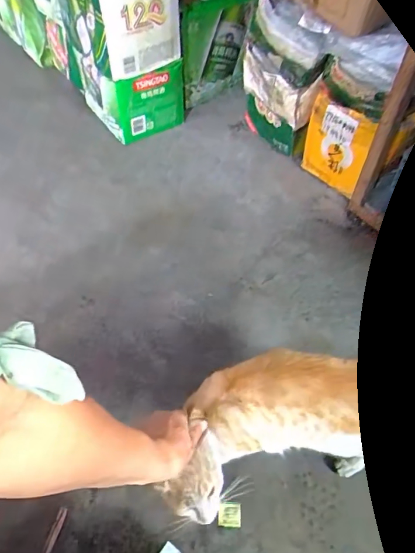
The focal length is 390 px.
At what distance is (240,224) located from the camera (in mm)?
986

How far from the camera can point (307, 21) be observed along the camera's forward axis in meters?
0.893

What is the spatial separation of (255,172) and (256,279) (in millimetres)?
352

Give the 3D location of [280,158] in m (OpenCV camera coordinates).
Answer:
(0.211, -0.343, 1.141)

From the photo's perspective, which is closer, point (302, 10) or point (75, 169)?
point (302, 10)

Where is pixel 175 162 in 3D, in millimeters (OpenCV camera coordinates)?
(-91, -327, 1126)

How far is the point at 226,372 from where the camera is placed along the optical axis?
21.57 inches

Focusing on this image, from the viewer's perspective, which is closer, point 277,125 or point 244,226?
point 244,226

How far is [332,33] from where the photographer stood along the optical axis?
895mm

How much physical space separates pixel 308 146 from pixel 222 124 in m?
0.321

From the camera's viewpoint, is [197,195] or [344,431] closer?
[344,431]

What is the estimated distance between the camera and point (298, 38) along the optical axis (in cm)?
93.3

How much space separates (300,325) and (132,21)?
82.1 cm

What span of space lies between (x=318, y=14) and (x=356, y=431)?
86.8 cm

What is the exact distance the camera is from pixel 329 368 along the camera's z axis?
505 millimetres

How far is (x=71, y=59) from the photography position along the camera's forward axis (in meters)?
1.183

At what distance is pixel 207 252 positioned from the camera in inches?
37.74

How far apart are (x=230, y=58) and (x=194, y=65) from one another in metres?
0.154

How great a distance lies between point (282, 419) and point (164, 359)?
36.1 cm

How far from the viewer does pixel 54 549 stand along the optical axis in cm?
61.2

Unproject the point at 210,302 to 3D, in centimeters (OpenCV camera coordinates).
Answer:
(0.7, 5.8, 87.2)

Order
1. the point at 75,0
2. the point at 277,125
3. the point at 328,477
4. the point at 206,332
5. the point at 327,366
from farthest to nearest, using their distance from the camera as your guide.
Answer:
the point at 277,125
the point at 75,0
the point at 206,332
the point at 328,477
the point at 327,366

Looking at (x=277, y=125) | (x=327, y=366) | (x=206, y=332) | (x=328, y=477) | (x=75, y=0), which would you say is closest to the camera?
(x=327, y=366)
